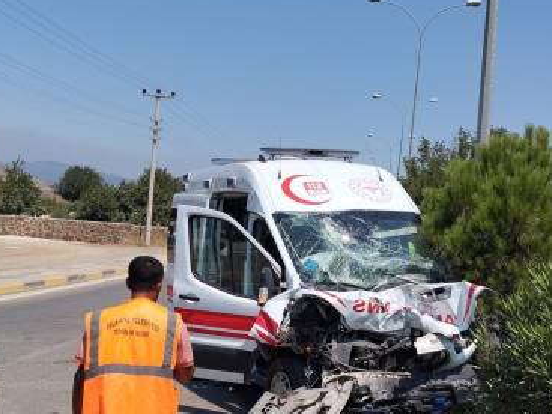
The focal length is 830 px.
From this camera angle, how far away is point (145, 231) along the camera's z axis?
47190mm

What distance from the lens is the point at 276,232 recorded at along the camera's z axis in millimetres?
8075

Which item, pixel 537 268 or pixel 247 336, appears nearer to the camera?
pixel 537 268

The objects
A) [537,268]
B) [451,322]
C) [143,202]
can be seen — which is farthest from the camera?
[143,202]

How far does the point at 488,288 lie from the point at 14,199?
44.0 metres

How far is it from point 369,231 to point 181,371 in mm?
4714

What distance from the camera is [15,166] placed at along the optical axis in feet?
164

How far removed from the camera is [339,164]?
936cm

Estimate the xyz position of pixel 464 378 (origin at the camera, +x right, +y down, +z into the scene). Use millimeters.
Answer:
(1692, 1545, 7304)

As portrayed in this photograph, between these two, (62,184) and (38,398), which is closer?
(38,398)

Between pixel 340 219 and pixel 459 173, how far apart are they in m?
1.46

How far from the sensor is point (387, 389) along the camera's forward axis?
23.2 feet

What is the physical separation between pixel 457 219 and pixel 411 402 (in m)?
2.31

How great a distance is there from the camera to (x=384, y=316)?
7205 mm

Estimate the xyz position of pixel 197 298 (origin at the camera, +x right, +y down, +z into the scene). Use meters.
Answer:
(-0.80, 0.95, 8.60)

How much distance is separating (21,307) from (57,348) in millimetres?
5171

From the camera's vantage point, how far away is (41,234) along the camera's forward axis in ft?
145

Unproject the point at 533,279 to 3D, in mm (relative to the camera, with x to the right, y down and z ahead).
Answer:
(1167, 327, 3671)

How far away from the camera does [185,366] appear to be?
3997 millimetres

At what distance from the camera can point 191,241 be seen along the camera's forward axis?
8839 mm

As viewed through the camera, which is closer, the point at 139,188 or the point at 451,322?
the point at 451,322

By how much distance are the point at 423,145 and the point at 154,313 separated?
1722 cm

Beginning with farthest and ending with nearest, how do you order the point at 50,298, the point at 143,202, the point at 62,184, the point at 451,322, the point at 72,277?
the point at 62,184 > the point at 143,202 > the point at 72,277 > the point at 50,298 > the point at 451,322
